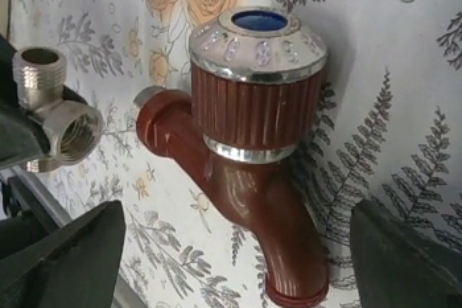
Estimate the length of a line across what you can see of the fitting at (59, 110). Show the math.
Actual size: about 4.6 cm
Edge pixels: (51, 49), (67, 166)
Apparent size = sqrt((67 - 51)^2 + (166 - 49)^2) = 118 px
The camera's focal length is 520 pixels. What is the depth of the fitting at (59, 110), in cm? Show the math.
Depth = focal length * actual size / apparent size = 520 * 4.6 / 118 = 20.3 cm
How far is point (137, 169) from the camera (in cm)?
27.9
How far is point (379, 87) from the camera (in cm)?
13.9
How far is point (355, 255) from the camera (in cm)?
14.5
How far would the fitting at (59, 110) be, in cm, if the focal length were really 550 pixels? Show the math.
Depth = focal length * actual size / apparent size = 550 * 4.6 / 118 = 21.4 cm
